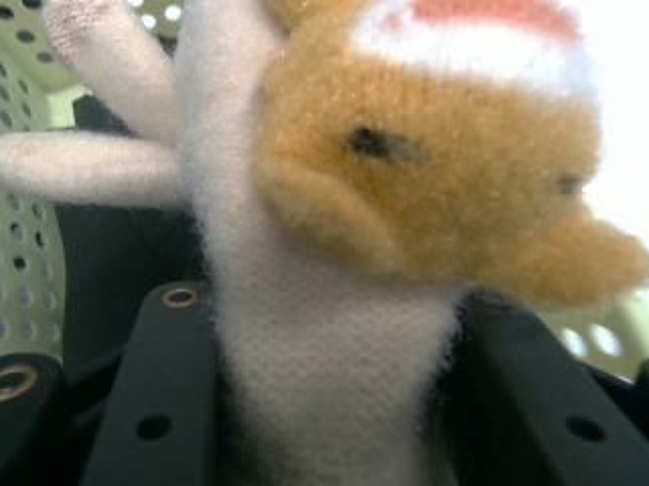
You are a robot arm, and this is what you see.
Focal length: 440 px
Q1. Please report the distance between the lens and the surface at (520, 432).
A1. 2.3 in

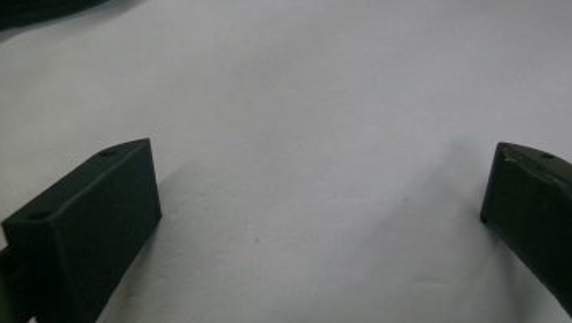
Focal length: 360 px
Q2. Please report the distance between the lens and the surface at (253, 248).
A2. 3.7 in

